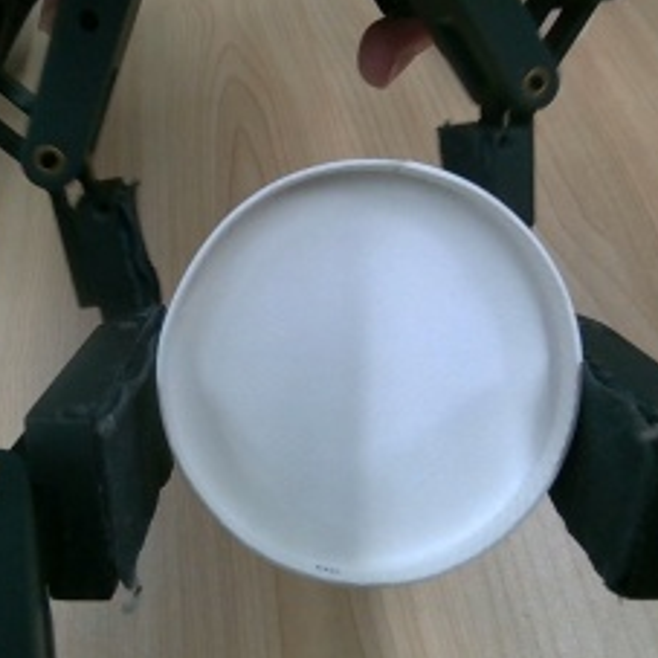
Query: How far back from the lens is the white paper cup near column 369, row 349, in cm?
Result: 8.4 centimeters.
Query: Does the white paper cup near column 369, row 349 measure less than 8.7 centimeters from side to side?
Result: Yes.
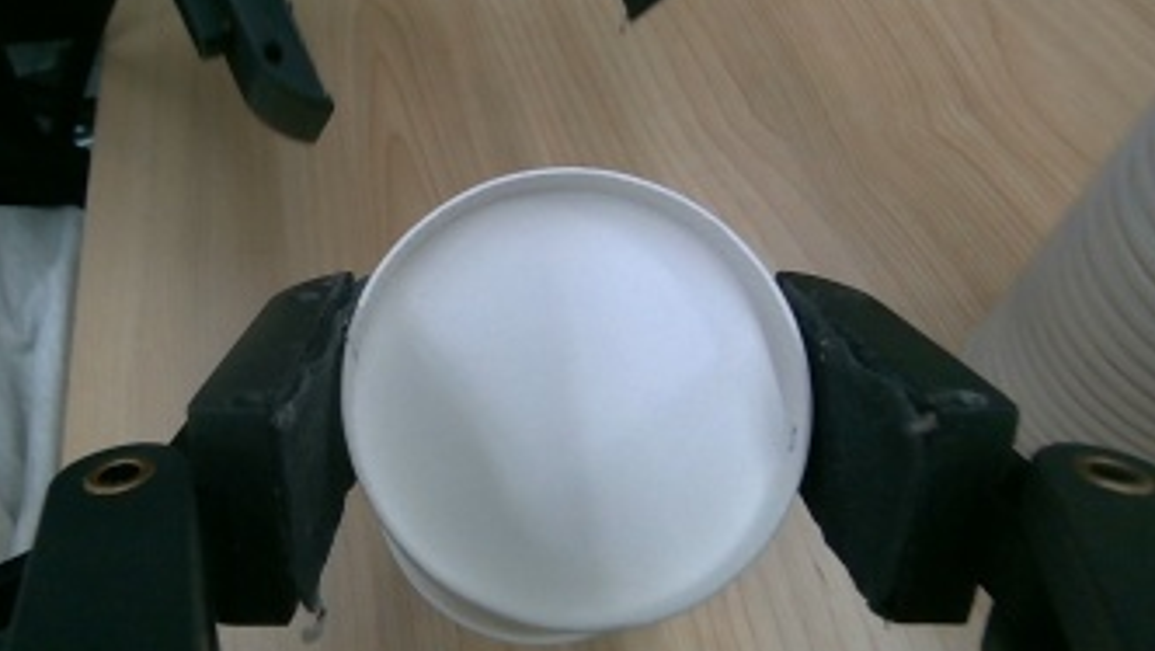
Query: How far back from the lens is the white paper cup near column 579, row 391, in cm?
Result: 8.7 centimeters.
